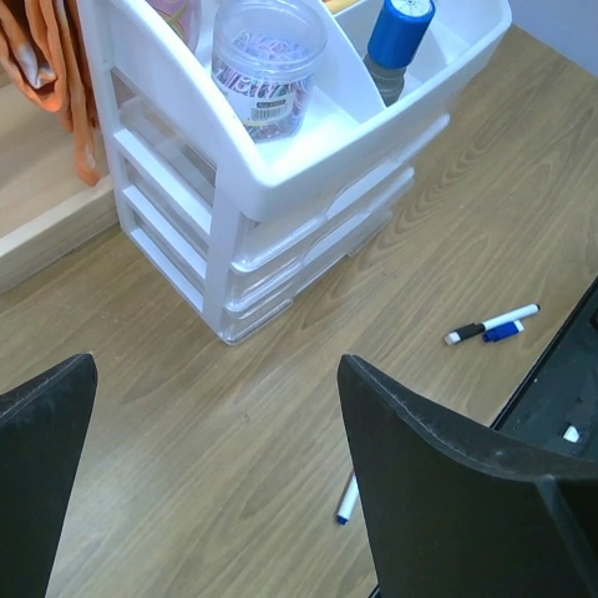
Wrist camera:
If I tell someone to run a cable straight from the camera to one object, which needs more cable, the white pen at (470,330) or the blue cap at (398,34)?
The white pen
A time-of-flight sensor at the camera times light round trips. Which gives the longer round trip: the white pen at (470,330) or the blue cap at (398,34)?
The white pen
If the arm jogs its gripper a bit to the right in the camera image, does that move it away from or toward the white pen at (470,330)?
Toward
Suppose a check flags an error unless the blue cap at (398,34) sits left of the gripper from the camera's view. Would the check pass?
No
